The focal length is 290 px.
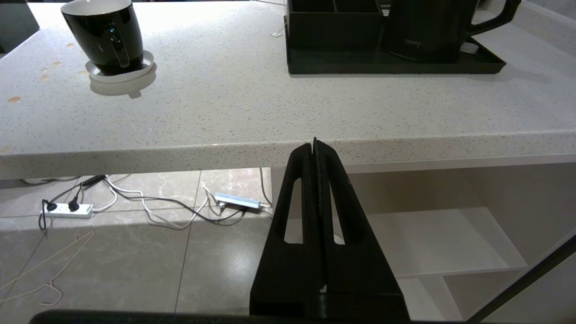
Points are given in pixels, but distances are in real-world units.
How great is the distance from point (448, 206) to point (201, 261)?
3.048ft

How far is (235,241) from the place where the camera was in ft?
4.062

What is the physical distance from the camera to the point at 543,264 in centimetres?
61.8

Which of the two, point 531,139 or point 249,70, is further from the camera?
point 249,70

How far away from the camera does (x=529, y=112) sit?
1.276 ft

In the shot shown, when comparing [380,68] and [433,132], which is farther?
[380,68]

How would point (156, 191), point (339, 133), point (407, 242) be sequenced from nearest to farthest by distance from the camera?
point (339, 133)
point (407, 242)
point (156, 191)

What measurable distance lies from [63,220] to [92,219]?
0.430 ft

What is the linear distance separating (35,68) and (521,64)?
813 millimetres

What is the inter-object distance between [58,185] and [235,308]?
109.7 cm

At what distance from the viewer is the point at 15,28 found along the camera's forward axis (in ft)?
1.741

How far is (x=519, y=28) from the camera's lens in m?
0.632

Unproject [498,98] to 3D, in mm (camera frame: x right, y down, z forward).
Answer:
(308, -95, 414)

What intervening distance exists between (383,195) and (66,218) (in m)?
1.383

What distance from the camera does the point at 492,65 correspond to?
18.02 inches

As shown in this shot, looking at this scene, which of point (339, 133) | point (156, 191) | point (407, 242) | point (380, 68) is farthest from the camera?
point (156, 191)

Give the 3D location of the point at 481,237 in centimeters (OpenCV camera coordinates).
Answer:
(46.2, 17.6, 67.9)

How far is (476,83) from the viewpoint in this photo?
445mm

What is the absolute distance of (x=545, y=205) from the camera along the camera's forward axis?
0.595 metres

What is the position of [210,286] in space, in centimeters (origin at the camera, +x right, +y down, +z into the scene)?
(-29.8, 47.5, 110.9)

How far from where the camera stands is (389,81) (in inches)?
17.48

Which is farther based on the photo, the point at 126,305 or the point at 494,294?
the point at 126,305

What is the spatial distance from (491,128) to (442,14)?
0.689 feet
